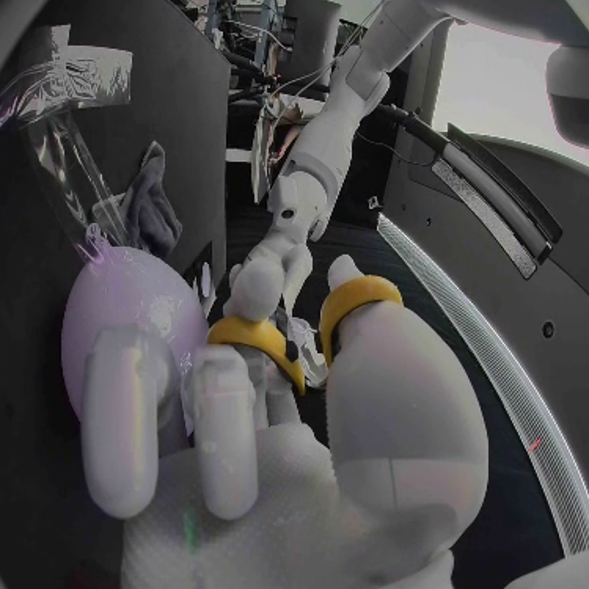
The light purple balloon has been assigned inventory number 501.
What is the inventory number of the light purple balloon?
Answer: The light purple balloon's inventory number is 501.
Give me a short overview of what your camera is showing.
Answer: My pale gripper fingers fill the foreground, with a light purple balloon hanging beside them on the left. A white robot arm stretches away behind them between dark panels, with cables and equipment at the back. A bright strip curves along the right side.
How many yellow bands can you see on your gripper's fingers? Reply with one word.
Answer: Two
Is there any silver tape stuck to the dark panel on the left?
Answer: Yes, there is shiny silver tape stuck to the dark panel.
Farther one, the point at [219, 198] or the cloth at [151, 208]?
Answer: point at [219, 198]
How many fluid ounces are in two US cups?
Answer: There are 16 US fluid ounces in two US cups.
